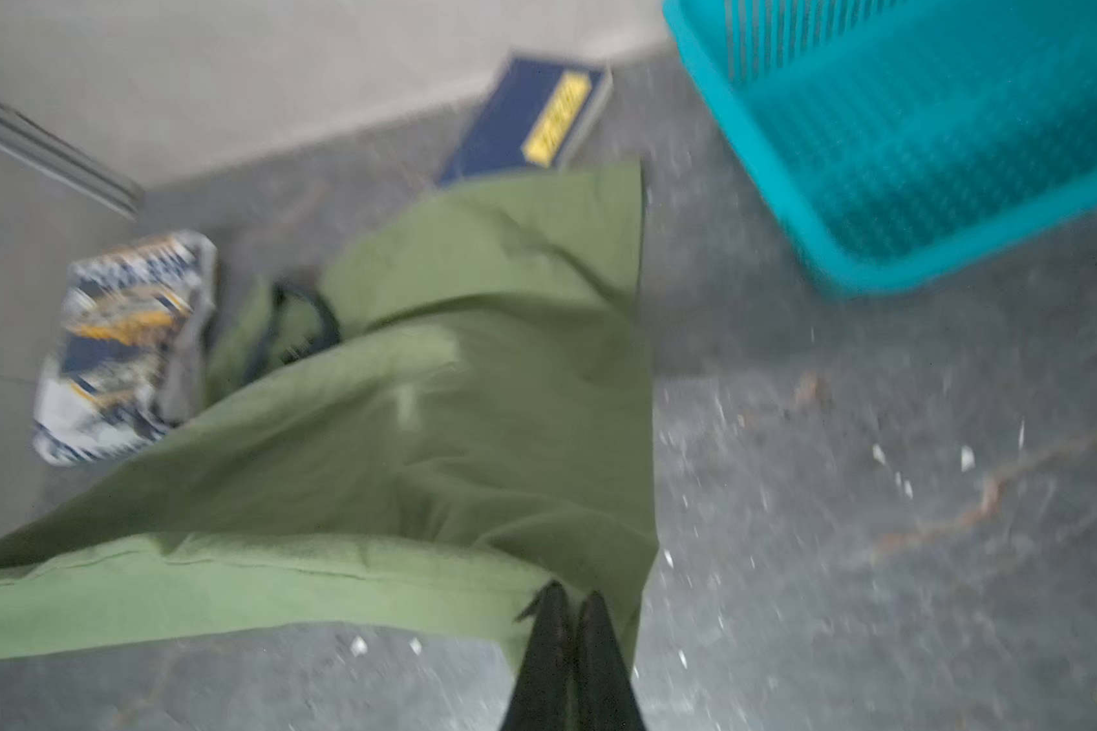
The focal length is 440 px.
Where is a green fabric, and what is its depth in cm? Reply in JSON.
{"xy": [481, 328], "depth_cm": 32.8}
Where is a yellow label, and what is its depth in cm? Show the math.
Position in the image: (541, 145)
Edge pixels: (532, 163), (580, 72)
Span in pixels = sqrt((580 - 532)^2 + (163 - 72)^2) = 103 px
True span: about 10.3 cm
Depth = focal length * true span / span in pixels = 440 * 10.3 / 103 = 44.0 cm
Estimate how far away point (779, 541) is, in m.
0.29
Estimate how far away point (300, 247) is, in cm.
50.3
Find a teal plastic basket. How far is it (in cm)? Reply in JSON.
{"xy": [933, 113], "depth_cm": 33.7}
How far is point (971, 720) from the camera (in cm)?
23.9
